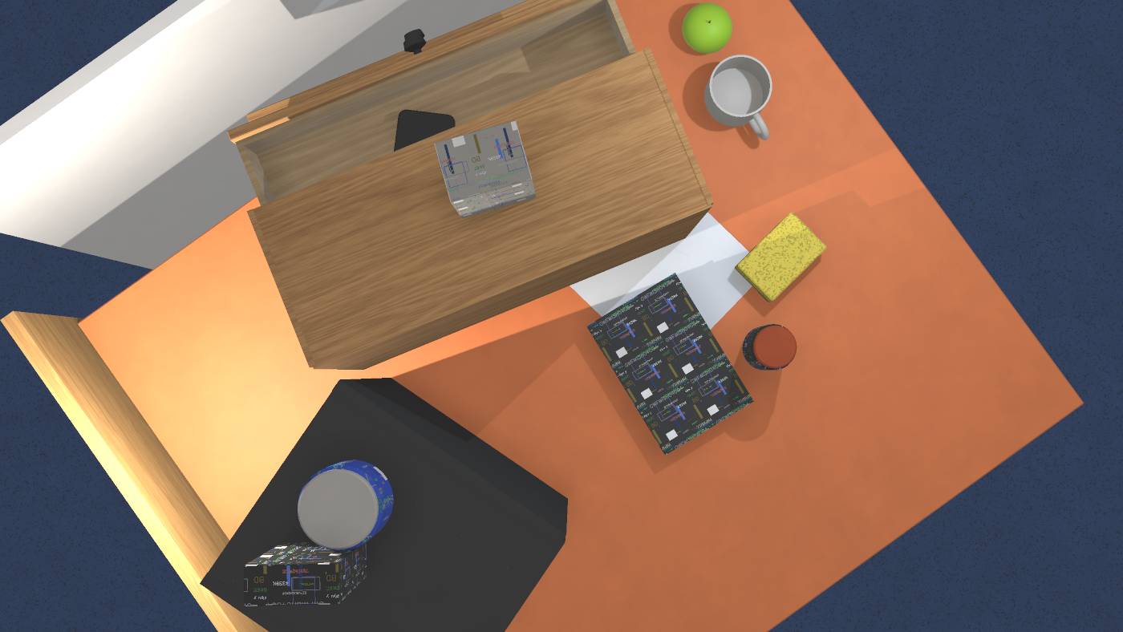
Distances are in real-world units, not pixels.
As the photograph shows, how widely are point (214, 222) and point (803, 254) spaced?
4.243ft

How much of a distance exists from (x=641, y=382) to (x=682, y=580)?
0.288 metres

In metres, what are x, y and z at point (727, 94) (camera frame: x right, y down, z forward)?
(0.238, -0.317, 2.041)

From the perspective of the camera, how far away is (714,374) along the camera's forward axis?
1.999m

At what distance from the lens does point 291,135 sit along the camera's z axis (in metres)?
1.717

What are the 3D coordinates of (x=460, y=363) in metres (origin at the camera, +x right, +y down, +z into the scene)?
(-0.143, 0.068, 2.033)

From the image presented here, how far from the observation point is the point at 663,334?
2002mm

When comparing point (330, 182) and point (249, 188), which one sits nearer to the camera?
point (330, 182)

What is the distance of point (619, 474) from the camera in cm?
202.5

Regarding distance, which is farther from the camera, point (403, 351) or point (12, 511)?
point (12, 511)

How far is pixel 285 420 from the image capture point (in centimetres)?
203.2

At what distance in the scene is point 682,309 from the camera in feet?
6.572

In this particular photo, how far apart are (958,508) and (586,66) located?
1.613 meters

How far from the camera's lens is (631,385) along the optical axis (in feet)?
6.560

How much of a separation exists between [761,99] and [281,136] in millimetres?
710

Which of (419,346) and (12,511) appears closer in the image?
(419,346)

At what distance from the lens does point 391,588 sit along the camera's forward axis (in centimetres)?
157.7
